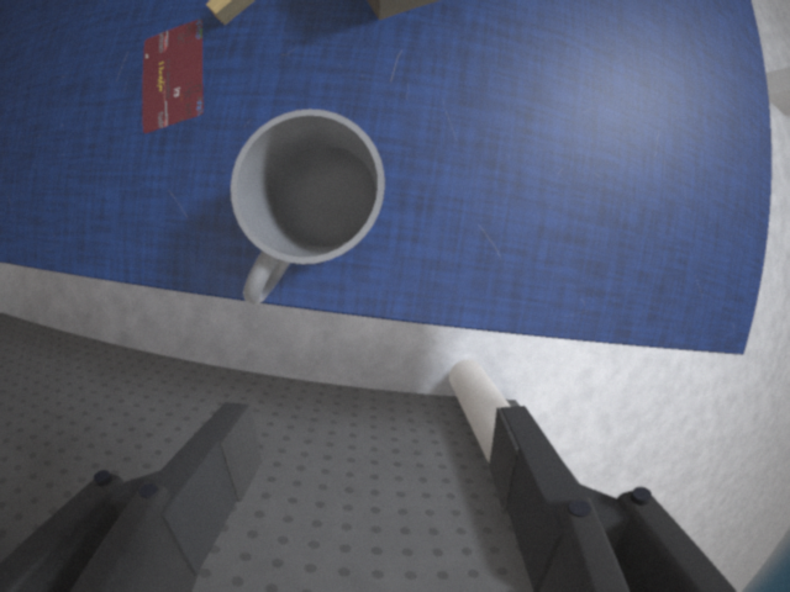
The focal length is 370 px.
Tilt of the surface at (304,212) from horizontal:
0 degrees
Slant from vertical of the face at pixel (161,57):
90 degrees
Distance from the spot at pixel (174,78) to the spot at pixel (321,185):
14.9 centimeters
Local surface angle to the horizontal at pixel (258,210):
90 degrees
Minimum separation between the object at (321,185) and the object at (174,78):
7.7 centimeters
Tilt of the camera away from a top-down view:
12 degrees
